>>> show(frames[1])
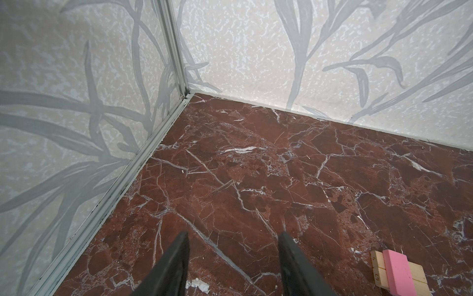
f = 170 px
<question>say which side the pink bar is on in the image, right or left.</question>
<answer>right</answer>
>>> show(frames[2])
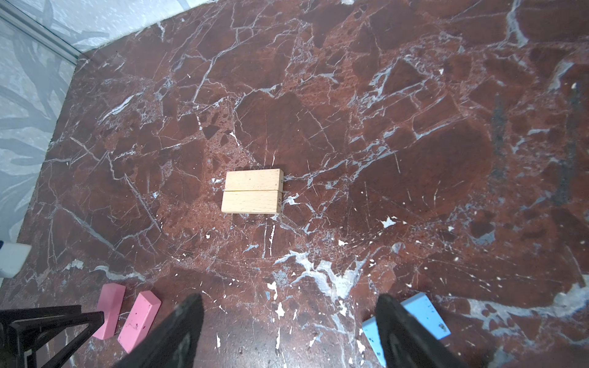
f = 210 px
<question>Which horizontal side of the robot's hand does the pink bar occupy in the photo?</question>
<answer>left</answer>
